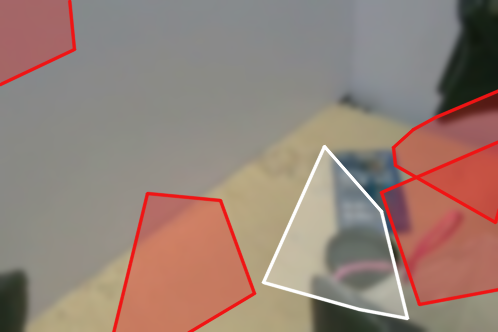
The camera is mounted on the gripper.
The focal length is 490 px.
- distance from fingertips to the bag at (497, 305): 30.0 centimetres
